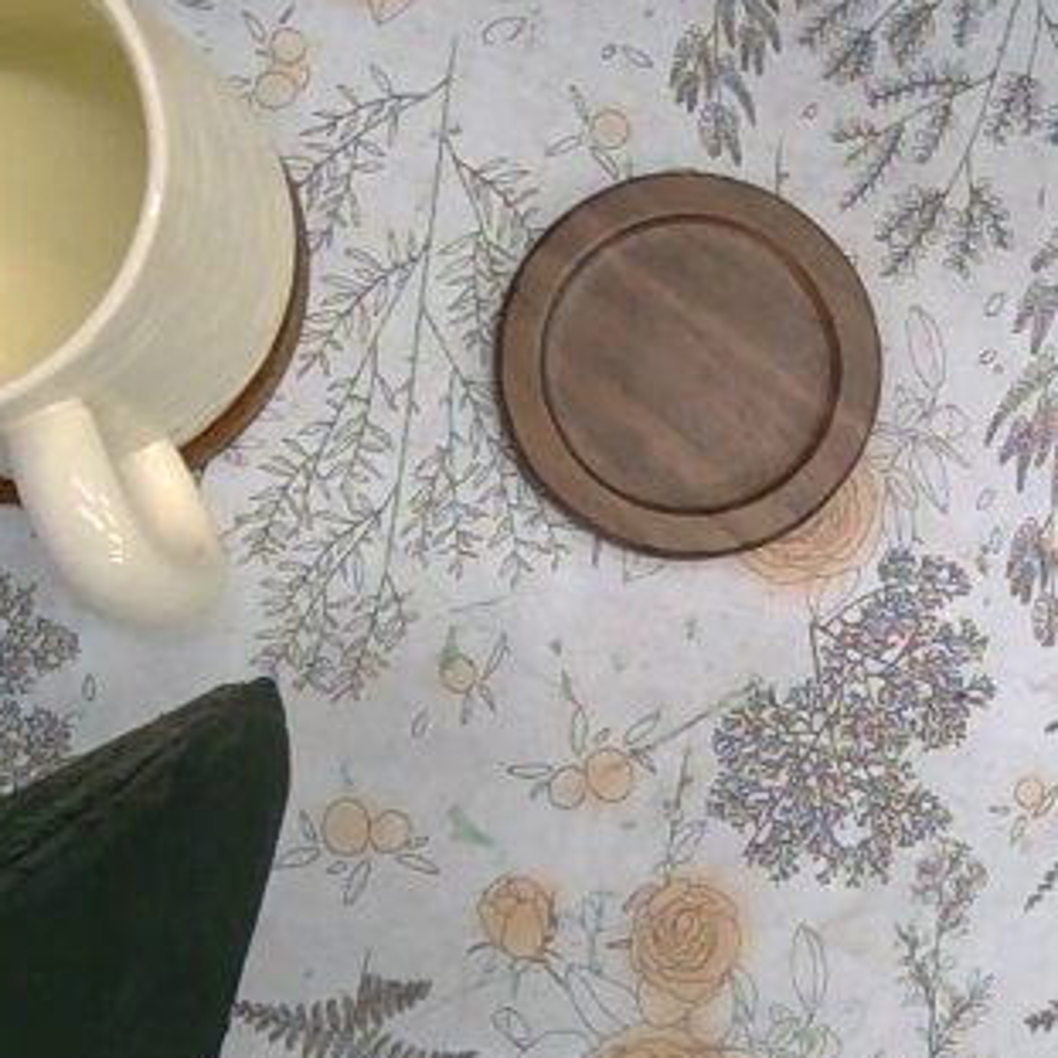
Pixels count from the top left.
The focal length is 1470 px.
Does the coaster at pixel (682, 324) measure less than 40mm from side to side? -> no
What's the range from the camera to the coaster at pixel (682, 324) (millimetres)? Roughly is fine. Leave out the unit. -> 342
